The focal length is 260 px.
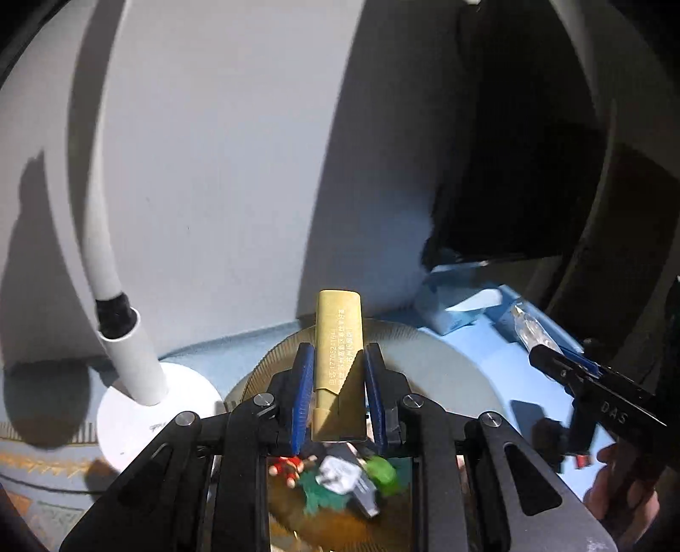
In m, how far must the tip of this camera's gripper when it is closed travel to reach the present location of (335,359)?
0.01

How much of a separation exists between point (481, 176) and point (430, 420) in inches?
9.61

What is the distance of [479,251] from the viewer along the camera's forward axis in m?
0.29

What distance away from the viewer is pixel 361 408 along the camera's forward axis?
0.10 metres

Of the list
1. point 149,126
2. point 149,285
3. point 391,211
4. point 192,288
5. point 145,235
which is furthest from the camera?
point 391,211

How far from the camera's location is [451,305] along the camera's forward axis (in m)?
0.42

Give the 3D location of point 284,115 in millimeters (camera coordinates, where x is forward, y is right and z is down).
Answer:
(203, -48, -157)

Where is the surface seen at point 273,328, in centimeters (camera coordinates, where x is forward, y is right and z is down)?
(33.9, -8.5, 5.9)

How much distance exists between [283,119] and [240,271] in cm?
16.5

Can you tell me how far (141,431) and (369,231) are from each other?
355mm

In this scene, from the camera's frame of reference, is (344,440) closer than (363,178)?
Yes

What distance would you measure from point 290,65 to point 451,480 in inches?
11.31

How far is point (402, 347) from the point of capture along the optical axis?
327mm

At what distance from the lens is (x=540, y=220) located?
1.217ft

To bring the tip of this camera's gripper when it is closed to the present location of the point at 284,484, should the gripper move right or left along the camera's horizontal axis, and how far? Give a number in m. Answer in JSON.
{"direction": "left", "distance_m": 0.043}

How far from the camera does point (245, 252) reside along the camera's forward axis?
0.26m

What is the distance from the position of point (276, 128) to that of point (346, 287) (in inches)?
9.09

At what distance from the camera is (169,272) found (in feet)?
0.75

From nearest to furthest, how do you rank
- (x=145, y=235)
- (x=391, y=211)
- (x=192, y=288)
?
(x=145, y=235) → (x=192, y=288) → (x=391, y=211)

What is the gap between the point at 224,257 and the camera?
253 millimetres

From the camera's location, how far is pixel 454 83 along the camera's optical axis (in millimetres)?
253

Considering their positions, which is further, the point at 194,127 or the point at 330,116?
the point at 330,116

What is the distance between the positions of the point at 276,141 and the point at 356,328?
0.625ft

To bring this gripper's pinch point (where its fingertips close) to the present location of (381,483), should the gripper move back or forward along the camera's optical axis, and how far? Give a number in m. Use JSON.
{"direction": "forward", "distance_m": 0.053}

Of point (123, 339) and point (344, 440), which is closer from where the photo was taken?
point (344, 440)

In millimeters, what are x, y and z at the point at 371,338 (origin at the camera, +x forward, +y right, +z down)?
(320, 43, 68)

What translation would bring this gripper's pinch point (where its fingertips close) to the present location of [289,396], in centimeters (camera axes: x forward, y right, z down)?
(-4.8, -1.6, 0.4)
